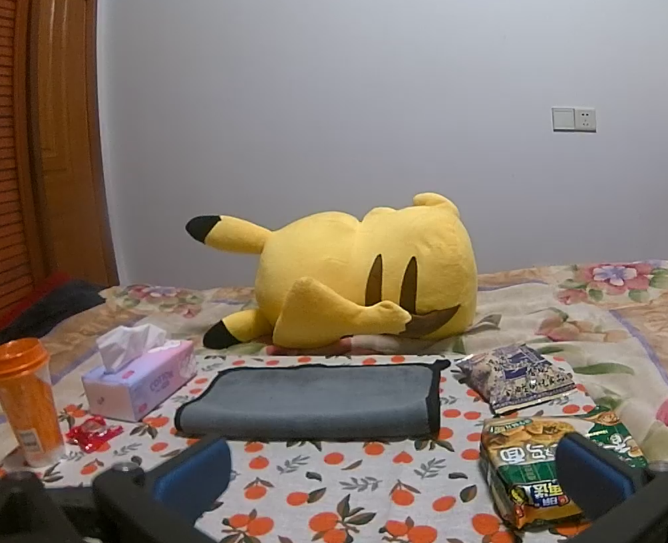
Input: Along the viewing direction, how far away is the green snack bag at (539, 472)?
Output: 34.1 cm or so.
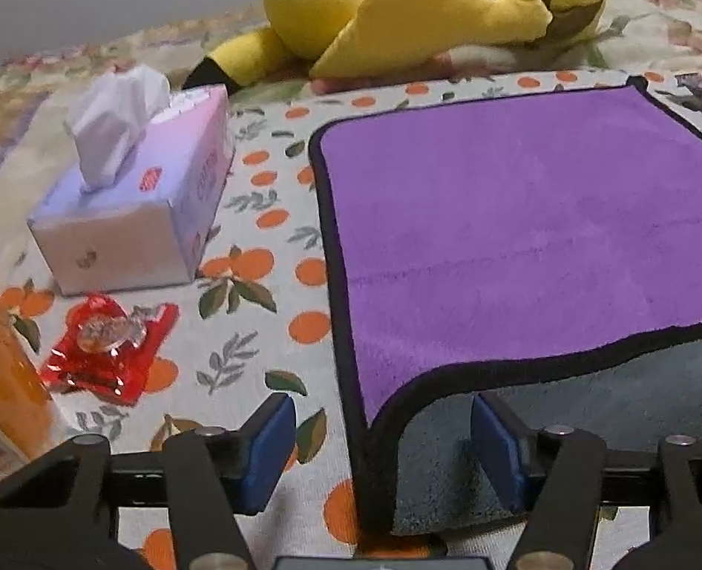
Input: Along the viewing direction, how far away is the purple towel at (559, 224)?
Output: 29.0 cm or so.
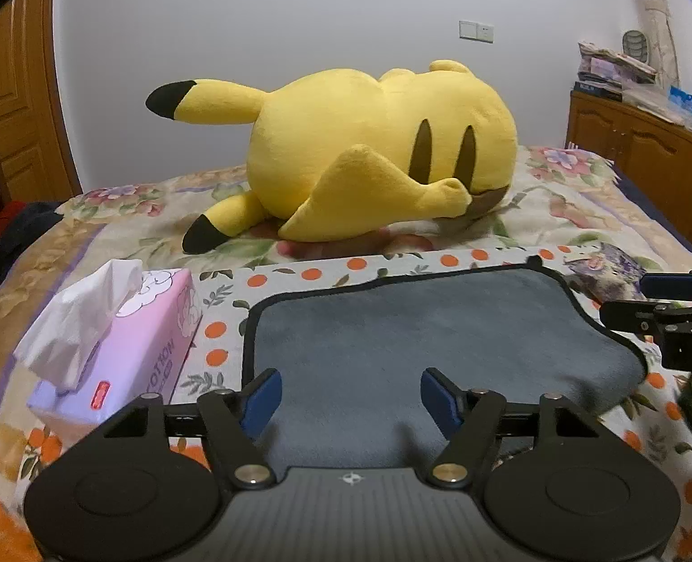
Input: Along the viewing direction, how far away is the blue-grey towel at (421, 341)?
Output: 24.1 cm or so.
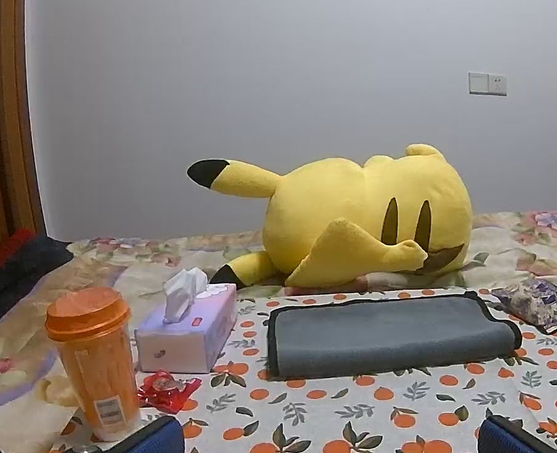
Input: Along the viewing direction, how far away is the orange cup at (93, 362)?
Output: 36.7 cm or so.
